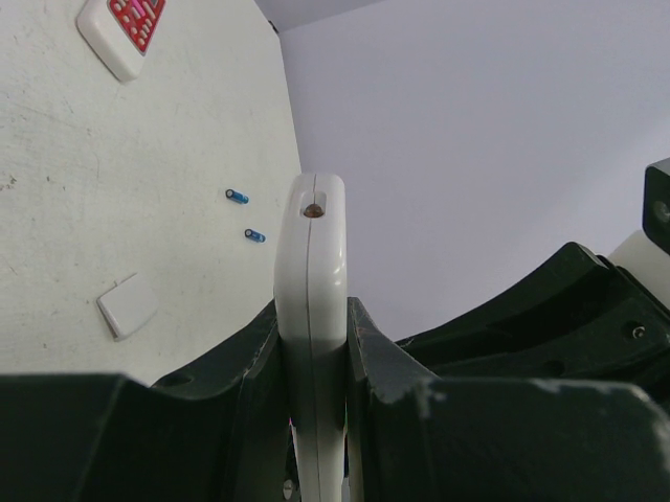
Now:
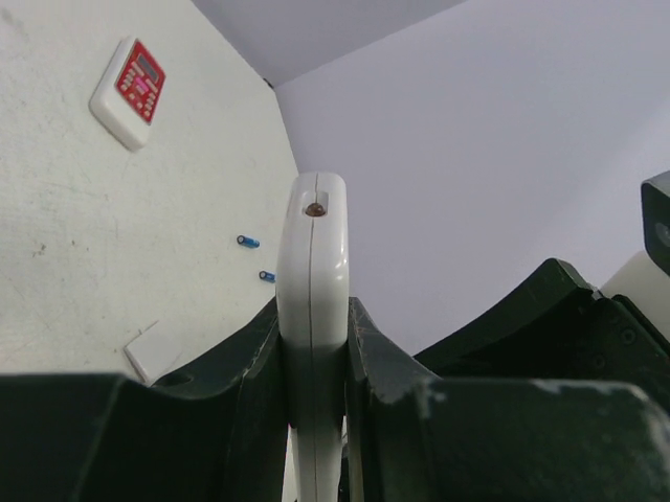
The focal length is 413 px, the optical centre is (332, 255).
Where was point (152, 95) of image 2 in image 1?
[148, 21]
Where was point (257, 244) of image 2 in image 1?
[245, 200]
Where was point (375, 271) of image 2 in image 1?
[360, 240]
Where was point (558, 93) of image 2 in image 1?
[572, 83]
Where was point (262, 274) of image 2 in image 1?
[248, 232]
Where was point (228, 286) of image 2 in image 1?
[212, 241]
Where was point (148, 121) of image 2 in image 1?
[142, 51]
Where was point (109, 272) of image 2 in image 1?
[86, 215]
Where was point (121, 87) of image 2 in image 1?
[115, 6]
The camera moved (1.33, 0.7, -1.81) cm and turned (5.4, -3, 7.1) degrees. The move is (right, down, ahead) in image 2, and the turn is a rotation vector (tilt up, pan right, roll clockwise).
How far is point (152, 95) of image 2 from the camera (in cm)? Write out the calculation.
Match in image 1: (148, 21)
Lens distortion: small
Without the rotation = (148, 21) rotated by (-5.4, 3, -7.1) degrees = (157, 96)
Parallax in x = 157 - 152 = 5 px, too small to triangulate
Depth by eye ≈ 39.4 cm
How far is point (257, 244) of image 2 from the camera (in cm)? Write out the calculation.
Match in image 1: (245, 200)
Lens distortion: small
Without the rotation = (245, 200) rotated by (-5.4, 3, -7.1) degrees = (264, 249)
Parallax in x = 264 - 257 = 7 px, too small to triangulate
Depth by eye ≈ 54.1 cm
